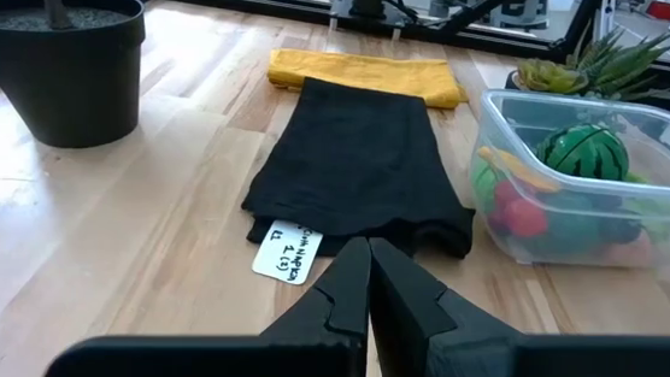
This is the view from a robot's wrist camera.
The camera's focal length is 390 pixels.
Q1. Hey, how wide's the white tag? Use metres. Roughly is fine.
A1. Just about 0.04 m.

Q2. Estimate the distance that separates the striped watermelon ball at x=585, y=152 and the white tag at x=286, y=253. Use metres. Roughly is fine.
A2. roughly 0.22 m

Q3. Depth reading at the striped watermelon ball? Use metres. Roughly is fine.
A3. Roughly 0.28 m.

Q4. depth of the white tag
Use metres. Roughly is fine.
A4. I'd say 0.25 m.

